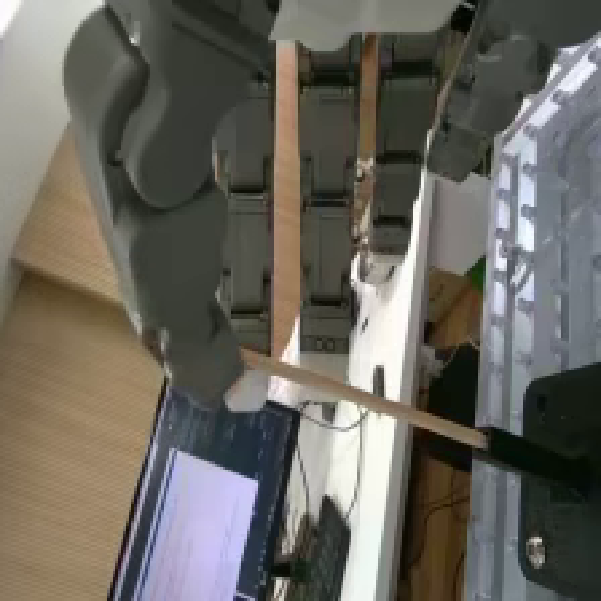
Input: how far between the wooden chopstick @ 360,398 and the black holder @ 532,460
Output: Looks like 76mm.
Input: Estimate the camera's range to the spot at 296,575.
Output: Depth: 808mm.
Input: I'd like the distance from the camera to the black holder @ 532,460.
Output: Approximately 153mm.
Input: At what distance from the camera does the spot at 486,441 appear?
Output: It's 152mm away.
